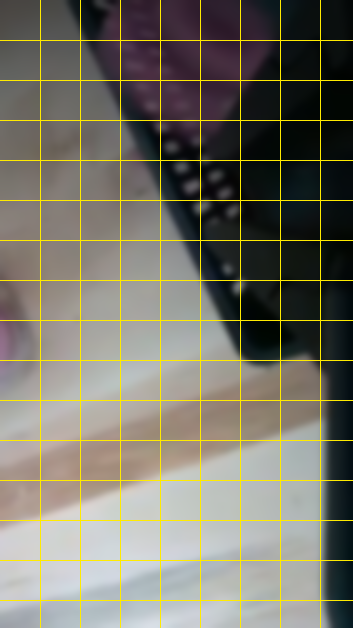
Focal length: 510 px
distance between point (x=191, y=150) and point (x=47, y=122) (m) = 0.078
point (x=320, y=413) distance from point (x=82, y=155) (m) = 0.143
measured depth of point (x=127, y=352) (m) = 0.226
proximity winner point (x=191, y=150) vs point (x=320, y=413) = point (x=191, y=150)
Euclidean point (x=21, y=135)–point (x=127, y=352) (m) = 0.105
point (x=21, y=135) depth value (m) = 0.205
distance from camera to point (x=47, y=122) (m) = 0.201
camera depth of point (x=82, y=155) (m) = 0.202
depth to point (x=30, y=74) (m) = 0.196
